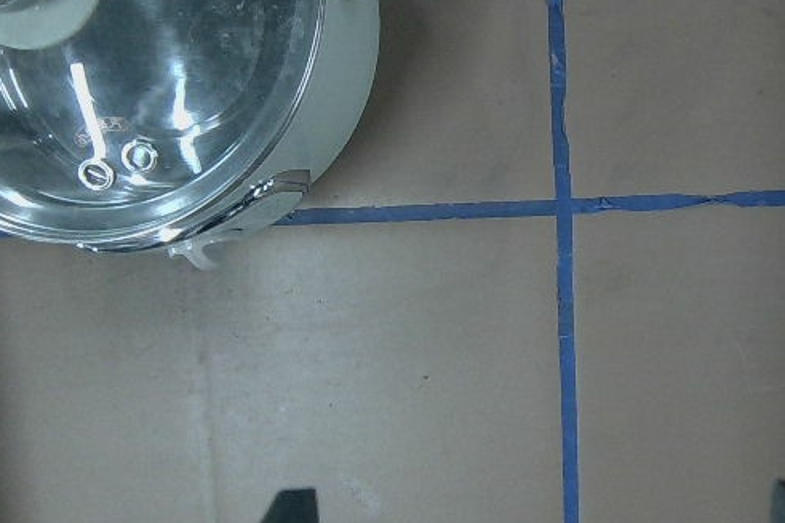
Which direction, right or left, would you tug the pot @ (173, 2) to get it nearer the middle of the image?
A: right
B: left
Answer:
A
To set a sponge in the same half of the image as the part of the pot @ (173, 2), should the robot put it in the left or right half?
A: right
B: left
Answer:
B
